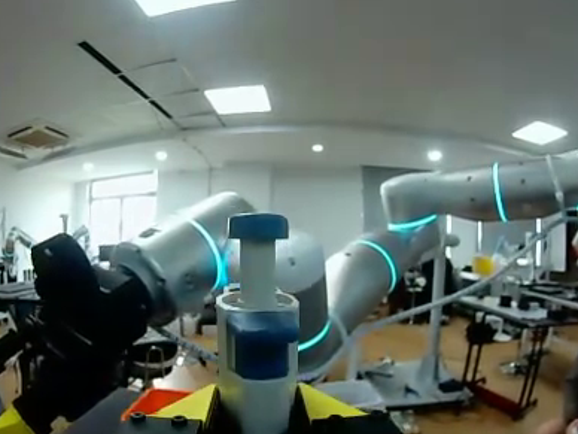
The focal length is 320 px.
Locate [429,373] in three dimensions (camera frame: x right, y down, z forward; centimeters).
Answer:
(114.1, 116.2, 208.5)

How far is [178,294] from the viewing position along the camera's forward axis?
274 mm

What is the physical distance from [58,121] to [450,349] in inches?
205.38

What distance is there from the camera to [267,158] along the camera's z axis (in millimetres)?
5169

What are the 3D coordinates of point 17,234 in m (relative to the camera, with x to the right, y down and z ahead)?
(-2.219, 0.043, 1.902)

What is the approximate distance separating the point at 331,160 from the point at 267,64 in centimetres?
289.6

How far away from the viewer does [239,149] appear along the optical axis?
462.1 centimetres

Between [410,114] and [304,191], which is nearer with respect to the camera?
[410,114]

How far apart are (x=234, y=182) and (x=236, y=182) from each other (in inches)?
1.02

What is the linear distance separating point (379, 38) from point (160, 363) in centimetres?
266.2

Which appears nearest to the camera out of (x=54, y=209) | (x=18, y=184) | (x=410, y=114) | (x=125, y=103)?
(x=125, y=103)

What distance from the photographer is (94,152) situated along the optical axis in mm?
3876

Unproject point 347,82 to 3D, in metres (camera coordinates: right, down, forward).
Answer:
(0.573, -1.283, 2.790)

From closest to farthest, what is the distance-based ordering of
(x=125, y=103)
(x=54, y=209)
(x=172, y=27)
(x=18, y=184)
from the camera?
(x=172, y=27)
(x=125, y=103)
(x=18, y=184)
(x=54, y=209)

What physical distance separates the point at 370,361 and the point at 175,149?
3760mm

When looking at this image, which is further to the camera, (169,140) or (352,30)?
(169,140)

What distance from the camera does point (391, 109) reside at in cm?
332.4

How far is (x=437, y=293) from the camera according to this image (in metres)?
2.185

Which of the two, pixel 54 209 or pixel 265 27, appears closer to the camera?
pixel 265 27

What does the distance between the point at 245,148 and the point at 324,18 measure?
2.896 metres

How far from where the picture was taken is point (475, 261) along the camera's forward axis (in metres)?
4.322

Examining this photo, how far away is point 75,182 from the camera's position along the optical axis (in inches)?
210.28

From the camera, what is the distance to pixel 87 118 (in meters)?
2.965
